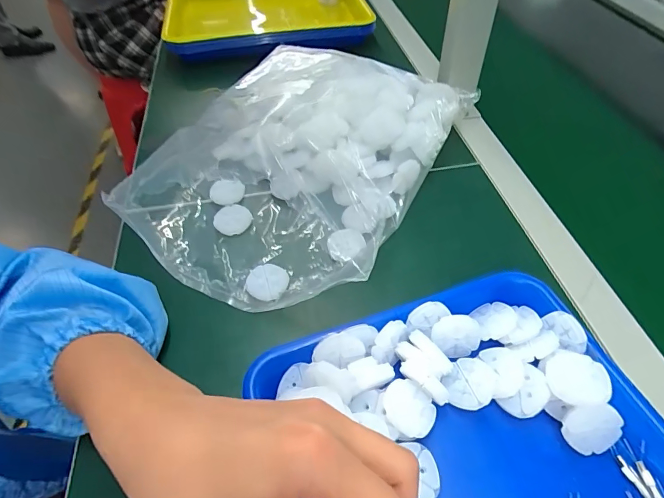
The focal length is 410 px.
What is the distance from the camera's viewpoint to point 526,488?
25.4cm

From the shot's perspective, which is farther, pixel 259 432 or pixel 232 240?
pixel 232 240

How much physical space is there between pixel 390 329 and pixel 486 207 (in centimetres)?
21.9

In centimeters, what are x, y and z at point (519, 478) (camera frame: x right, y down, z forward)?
(11.7, 14.3, 25.7)

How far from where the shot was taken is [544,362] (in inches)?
11.12

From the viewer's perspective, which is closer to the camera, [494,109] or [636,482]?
[636,482]

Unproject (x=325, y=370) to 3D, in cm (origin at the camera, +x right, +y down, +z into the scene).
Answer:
(-0.4, 8.0, 27.3)

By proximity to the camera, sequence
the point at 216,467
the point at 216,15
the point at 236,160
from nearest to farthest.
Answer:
the point at 216,467
the point at 236,160
the point at 216,15

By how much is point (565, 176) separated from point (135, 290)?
57.0 centimetres

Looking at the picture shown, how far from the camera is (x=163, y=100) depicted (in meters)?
0.764

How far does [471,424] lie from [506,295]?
0.345 feet

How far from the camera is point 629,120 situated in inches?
20.75

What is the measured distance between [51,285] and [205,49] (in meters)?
0.521

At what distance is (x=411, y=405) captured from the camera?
0.269 meters

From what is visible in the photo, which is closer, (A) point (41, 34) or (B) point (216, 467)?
(B) point (216, 467)

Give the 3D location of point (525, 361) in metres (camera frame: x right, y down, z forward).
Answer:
(0.134, 0.078, 0.286)

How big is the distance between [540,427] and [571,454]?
0.074 ft

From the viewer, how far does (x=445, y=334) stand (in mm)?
302

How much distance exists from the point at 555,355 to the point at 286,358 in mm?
187

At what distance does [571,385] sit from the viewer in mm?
265

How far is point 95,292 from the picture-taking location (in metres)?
0.293

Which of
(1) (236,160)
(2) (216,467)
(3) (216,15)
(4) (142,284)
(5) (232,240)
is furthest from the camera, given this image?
(3) (216,15)

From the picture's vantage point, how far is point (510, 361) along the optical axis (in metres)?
0.289
